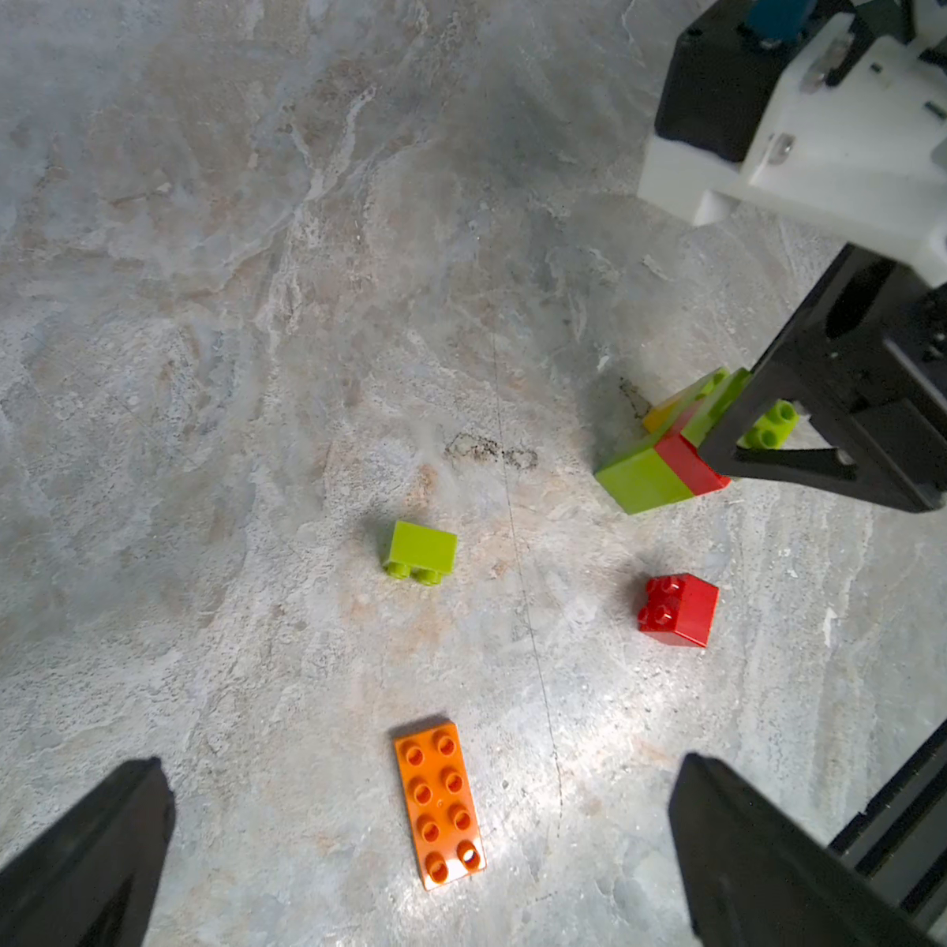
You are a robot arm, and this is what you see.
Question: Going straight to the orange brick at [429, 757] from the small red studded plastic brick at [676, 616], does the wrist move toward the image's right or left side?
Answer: left

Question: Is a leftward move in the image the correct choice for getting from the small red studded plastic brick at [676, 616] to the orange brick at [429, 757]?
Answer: yes

